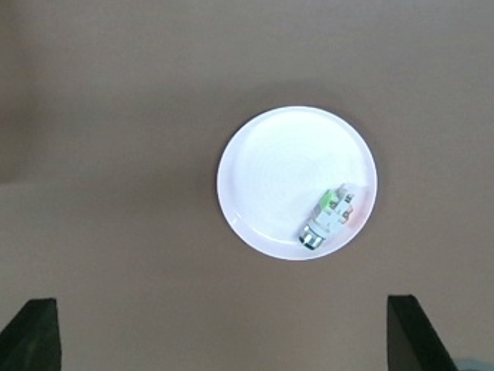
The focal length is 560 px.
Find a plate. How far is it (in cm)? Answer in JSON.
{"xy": [293, 153], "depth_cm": 65.0}
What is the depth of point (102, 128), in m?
0.656
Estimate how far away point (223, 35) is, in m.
0.635
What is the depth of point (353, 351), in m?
0.694
